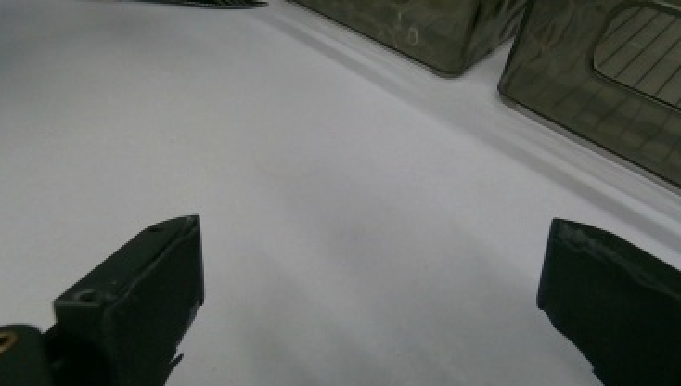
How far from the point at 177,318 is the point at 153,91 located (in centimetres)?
17.9

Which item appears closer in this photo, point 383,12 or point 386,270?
point 386,270

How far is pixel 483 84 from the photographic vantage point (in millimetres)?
218

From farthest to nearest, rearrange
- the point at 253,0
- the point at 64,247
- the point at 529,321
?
the point at 253,0 > the point at 64,247 > the point at 529,321

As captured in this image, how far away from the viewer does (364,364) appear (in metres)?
0.13

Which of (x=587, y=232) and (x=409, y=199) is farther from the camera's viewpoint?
(x=409, y=199)

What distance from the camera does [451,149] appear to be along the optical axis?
187 millimetres

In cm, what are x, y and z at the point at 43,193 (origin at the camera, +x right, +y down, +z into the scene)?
(-13.1, 0.0, 17.3)

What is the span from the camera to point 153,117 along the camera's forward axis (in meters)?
0.20

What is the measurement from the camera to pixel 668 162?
0.17 meters

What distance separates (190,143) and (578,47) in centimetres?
17.5

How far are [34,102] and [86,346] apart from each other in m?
0.22

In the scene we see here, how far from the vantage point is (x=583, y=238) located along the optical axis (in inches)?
3.02

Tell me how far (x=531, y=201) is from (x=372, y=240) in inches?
2.71

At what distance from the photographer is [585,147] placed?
18.8 cm

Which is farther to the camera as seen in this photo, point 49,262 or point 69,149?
point 69,149

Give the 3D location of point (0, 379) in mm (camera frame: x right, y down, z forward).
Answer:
(-42, 23, 48)

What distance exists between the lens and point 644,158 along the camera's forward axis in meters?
0.17

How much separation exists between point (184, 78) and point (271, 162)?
87 mm

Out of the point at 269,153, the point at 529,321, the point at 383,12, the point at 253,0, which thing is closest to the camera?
the point at 529,321

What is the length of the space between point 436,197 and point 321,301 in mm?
66

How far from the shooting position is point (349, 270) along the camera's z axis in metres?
0.15

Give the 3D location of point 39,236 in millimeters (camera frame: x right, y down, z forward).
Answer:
(-121, 18, 158)
